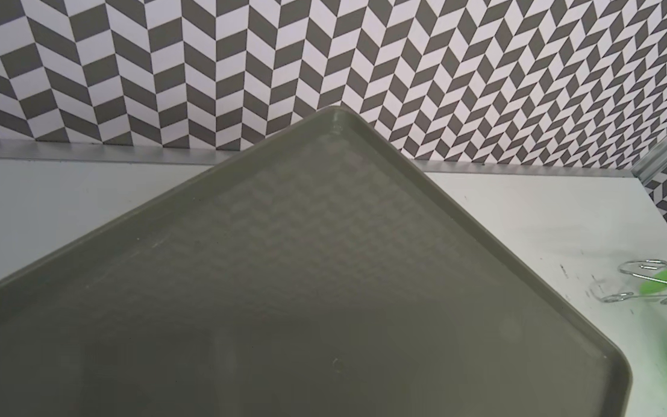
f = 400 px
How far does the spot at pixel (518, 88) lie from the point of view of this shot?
Around 50.8 cm
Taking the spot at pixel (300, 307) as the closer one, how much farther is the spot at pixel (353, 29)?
Around 24.2 cm
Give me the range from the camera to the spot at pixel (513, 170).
Around 62.7 cm
